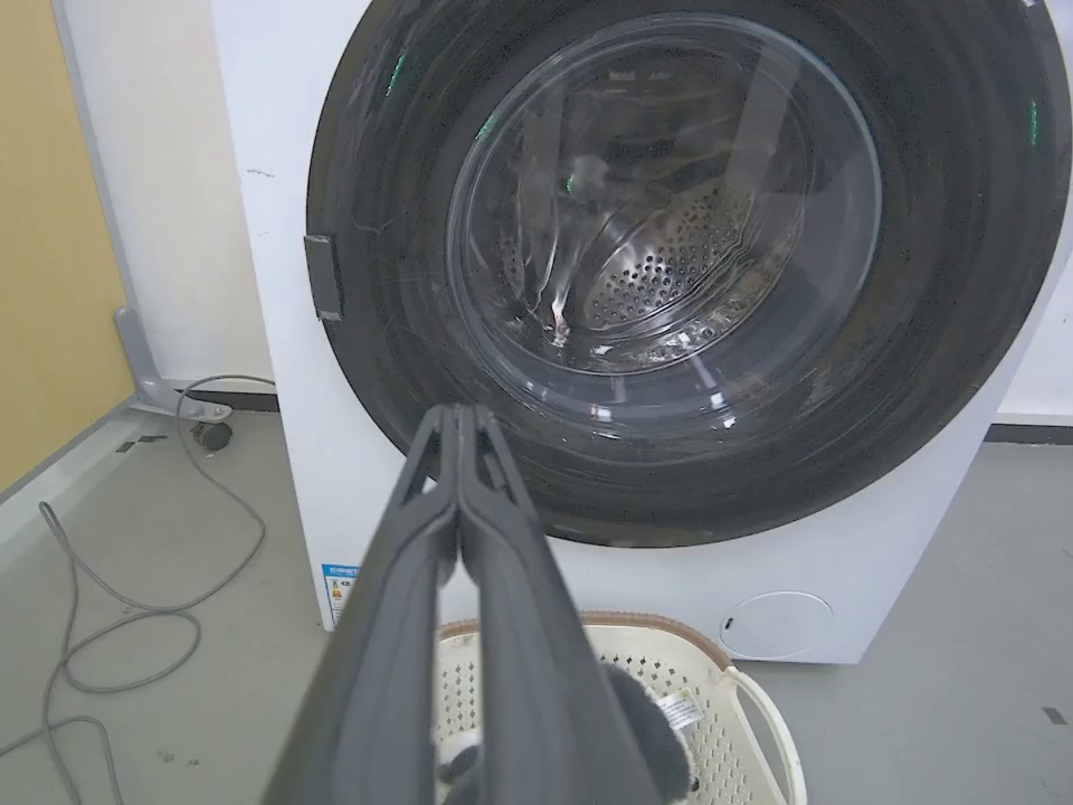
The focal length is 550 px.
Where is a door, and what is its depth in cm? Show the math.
Pixel: (968, 281)
Opposite edges: (309, 273), (1044, 273)
Size in the image = 1044 - 309 = 735 px
True size ≈ 48.3 cm
Depth = focal length · true size / size in the image = 550 · 48.3 / 735 = 36.1 cm
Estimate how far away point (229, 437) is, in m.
1.071
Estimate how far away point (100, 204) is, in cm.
93.8
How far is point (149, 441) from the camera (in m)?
1.080
